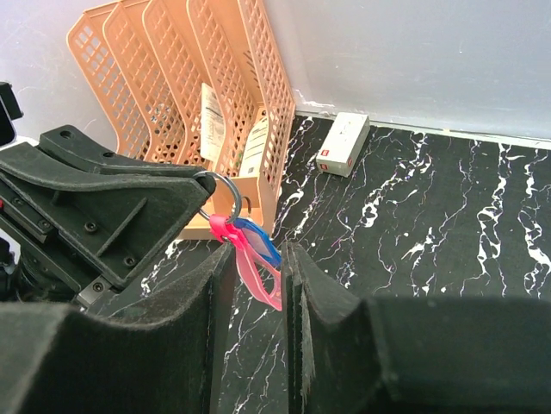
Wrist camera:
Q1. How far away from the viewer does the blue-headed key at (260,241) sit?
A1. About 0.185 meters.

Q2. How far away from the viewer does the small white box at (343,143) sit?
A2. About 0.567 meters.

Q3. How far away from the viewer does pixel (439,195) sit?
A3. About 0.502 meters.

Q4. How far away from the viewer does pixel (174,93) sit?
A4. About 0.581 meters.

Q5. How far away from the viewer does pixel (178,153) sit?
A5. About 0.727 meters.

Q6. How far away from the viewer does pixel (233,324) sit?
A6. About 0.496 meters.

